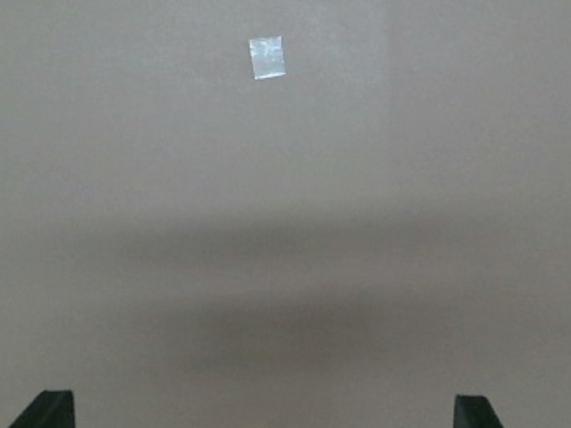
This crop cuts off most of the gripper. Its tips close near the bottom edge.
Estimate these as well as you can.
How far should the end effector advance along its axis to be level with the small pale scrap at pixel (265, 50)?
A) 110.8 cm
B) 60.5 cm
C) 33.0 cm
C
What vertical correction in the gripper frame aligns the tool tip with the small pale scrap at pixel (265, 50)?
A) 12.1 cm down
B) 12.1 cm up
B
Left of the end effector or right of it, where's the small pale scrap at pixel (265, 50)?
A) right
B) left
B
